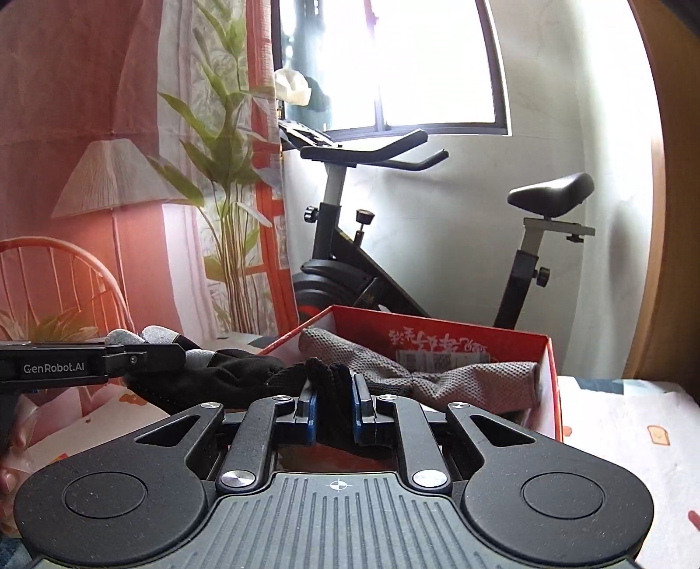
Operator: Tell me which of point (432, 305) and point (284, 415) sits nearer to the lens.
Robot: Point (284, 415), I think.
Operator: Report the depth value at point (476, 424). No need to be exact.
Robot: It's roughly 3 inches from the lens.
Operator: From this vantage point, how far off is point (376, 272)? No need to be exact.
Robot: Somewhere near 38 inches.
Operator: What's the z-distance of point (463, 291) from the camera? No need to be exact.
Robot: Around 44 inches.
